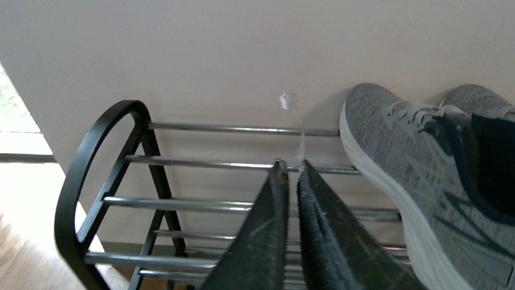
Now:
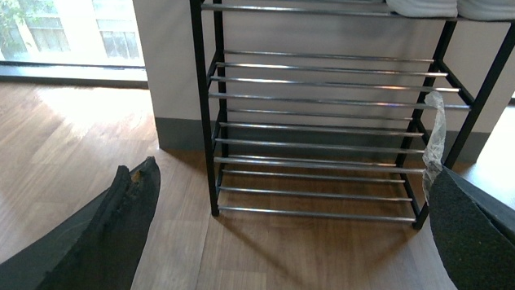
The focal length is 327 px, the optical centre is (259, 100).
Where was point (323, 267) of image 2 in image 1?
out of view
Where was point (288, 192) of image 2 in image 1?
hidden
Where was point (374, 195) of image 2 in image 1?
hidden
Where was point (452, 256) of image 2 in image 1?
on the gripper
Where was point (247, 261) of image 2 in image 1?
out of view
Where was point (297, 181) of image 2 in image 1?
hidden
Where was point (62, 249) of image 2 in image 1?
on the gripper
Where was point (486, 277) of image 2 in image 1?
on the gripper
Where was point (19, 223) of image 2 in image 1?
out of view
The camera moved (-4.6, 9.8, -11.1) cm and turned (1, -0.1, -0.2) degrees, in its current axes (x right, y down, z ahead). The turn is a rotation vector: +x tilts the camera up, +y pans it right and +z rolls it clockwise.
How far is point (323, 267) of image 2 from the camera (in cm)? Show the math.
Same point in image 1: out of view, so can't triangulate
Depth by eye ≈ 61.5 cm
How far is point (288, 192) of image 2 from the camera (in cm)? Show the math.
Same point in image 1: hidden, so can't triangulate
Depth by eye ≈ 73.1 cm
